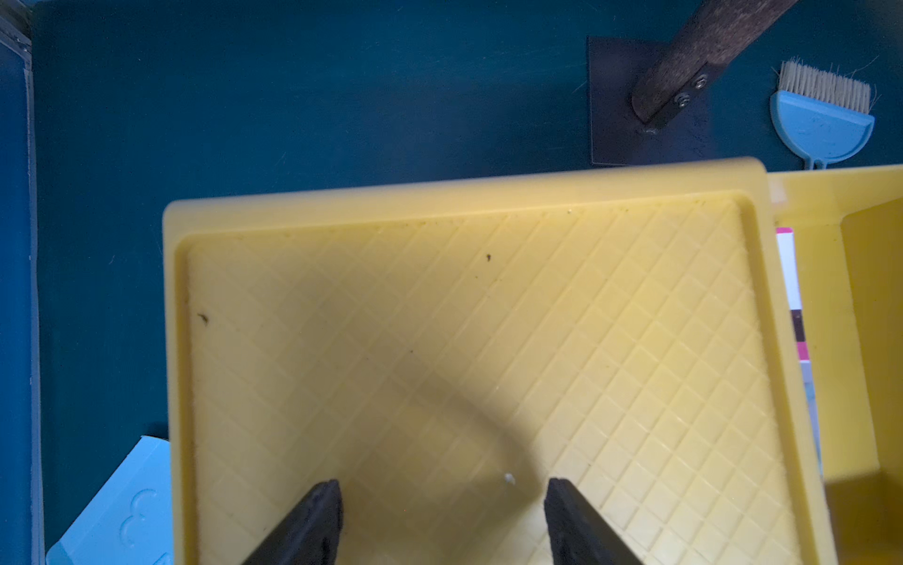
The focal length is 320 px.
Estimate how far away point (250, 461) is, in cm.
9.6
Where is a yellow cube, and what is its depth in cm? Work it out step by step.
Location: (464, 342)
Edges: (169, 385), (796, 361)
Apparent size = sqrt((796 - 169)**2 + (385 - 361)**2) = 627 px
Real size ~ 19.9 cm
Depth = focal length * real size / apparent size = 320 * 19.9 / 627 = 10.2 cm
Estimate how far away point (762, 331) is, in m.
0.107
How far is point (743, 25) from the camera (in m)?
0.243
